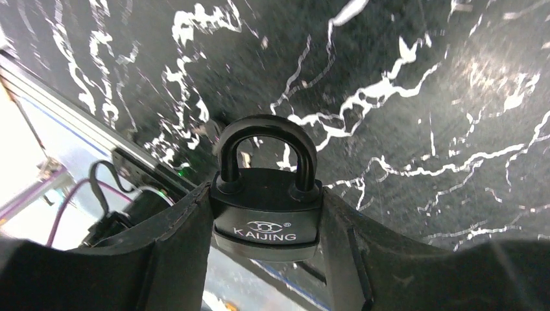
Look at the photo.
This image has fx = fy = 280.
farther item, pixel <147, 48> vs pixel <382, 112>	pixel <147, 48>
pixel <192, 45> observed depth	21cm
pixel <514, 89> depth from viewpoint	13cm
further back: pixel <290, 193> or pixel <247, 46>	pixel <247, 46>
pixel <312, 80> camera depth	18cm
pixel <312, 80> to pixel <192, 45> straight line	10cm
